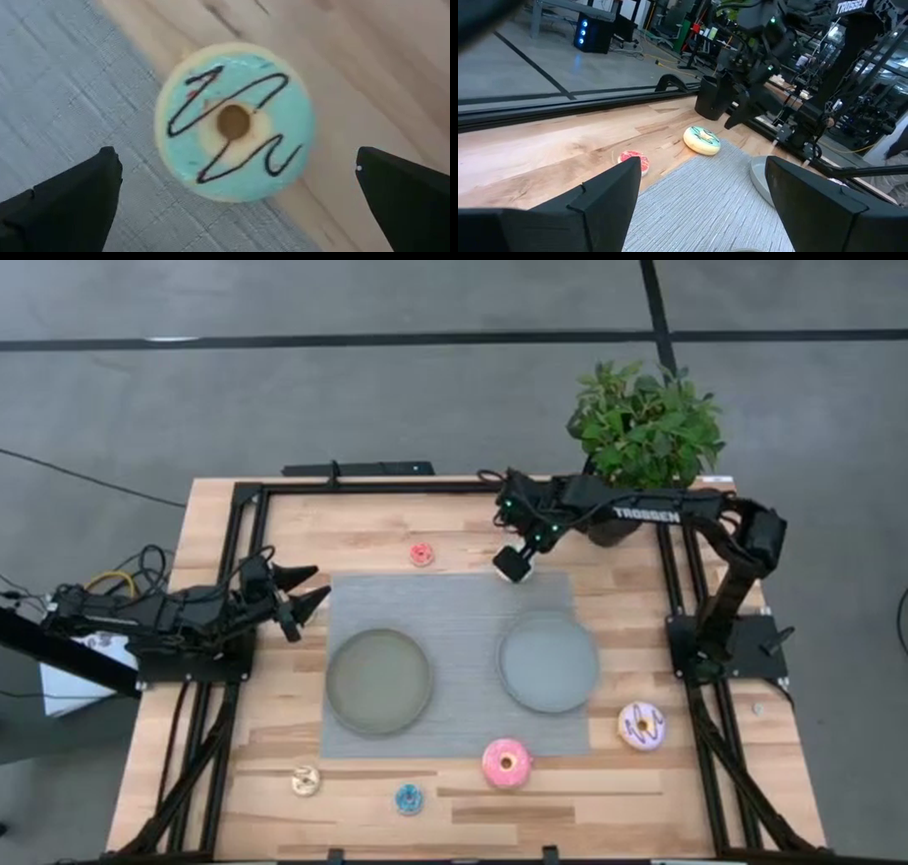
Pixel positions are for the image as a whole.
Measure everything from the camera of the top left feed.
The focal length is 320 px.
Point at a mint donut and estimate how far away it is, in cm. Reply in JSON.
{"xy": [234, 124], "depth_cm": 16.6}
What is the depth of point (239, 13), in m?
0.18
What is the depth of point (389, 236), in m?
0.09
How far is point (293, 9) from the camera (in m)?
0.18
